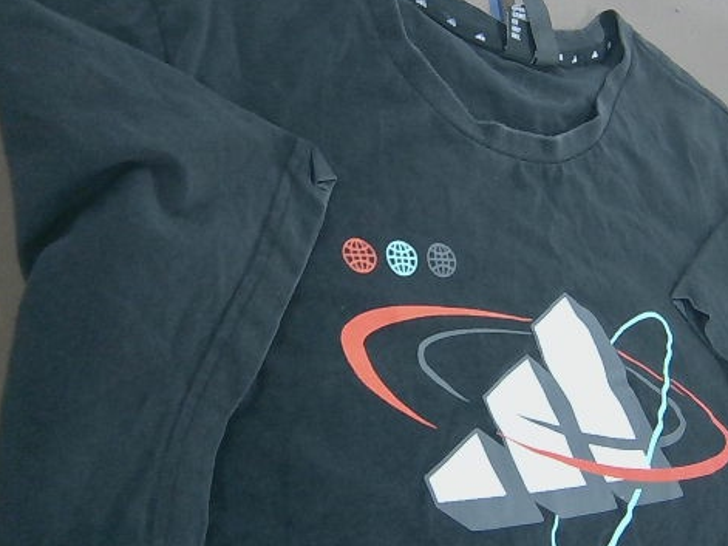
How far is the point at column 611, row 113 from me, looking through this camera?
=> 44.7 cm
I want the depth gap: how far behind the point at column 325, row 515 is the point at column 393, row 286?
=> 4.5 cm
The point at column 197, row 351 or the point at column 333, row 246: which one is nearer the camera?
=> the point at column 197, row 351
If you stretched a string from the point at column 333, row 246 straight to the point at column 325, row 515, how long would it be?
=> 11.4 cm
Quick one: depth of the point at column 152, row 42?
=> 30.6 cm
